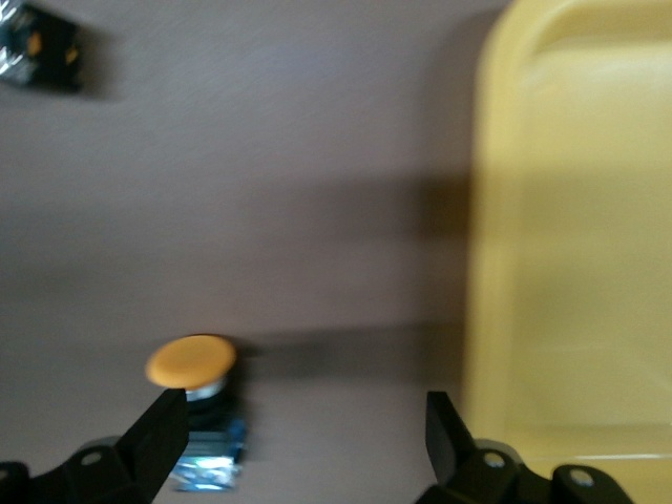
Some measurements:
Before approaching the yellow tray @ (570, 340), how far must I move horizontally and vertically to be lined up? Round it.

13 cm right and 1 cm up, then it's aligned.

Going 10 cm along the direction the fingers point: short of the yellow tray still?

No.

